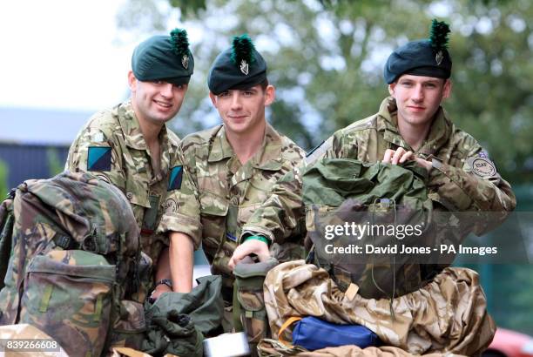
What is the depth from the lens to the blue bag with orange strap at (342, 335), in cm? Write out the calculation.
Edge pixels: (291, 341), (381, 341)
Physical size across the view ≈ 35.6 cm
Apparent size = 381 - 291 = 90 px
Focal length ≈ 1880 px
Distance = focal length * physical size / apparent size = 1880 * 35.6 / 90 = 743.6 cm
